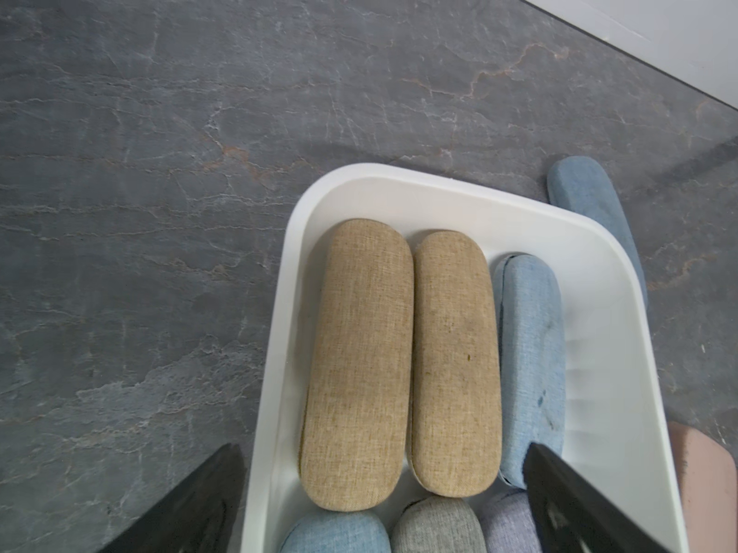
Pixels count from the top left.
Query: Can you measure the spot at x=417, y=347 to the blue fabric case at x=586, y=198, in metres? Tell me briefly.
Result: approx 0.221 m
Query: Is the separation between the blue fabric case at x=586, y=198 and the camera under 0.21 m?
Result: no
Query: Can you measure the spot at x=303, y=521 to the spot at x=645, y=345, in metres? Tell me briefly.
Result: They're about 0.240 m apart.
Query: How much farther into the scene does the spot at x=645, y=345 lie than the spot at x=303, y=521, in metres? Tell me briefly.
Result: Looks like 0.034 m.
Query: If I'm looking through this camera, how far away is the spot at x=303, y=498, in metres? Tell me briefly.
Result: 0.182 m or so.
Query: Is distance camera to the spot at x=568, y=527 smaller than 0.034 m?
Result: no
Query: Can you tell if the spot at x=482, y=499 is closer to the camera than the spot at x=111, y=492?
Result: no
